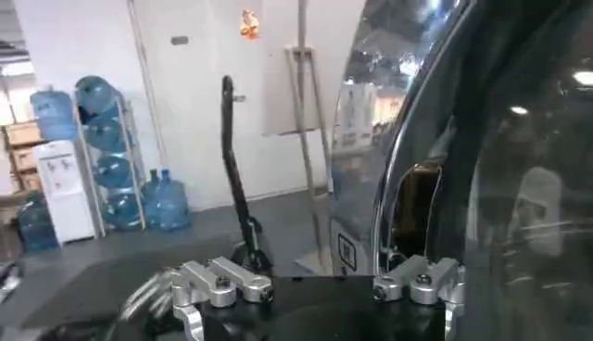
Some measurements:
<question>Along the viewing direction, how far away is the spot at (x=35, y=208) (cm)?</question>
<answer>264.9 cm.</answer>
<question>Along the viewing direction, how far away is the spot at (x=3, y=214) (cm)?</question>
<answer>260.0 cm.</answer>
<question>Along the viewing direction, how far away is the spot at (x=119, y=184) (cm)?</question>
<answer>281.4 cm.</answer>
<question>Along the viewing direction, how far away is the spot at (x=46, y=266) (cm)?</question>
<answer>224.7 cm.</answer>
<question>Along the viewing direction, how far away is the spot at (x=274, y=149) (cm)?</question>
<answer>342.4 cm.</answer>
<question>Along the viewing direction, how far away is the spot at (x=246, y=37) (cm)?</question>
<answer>319.2 cm.</answer>
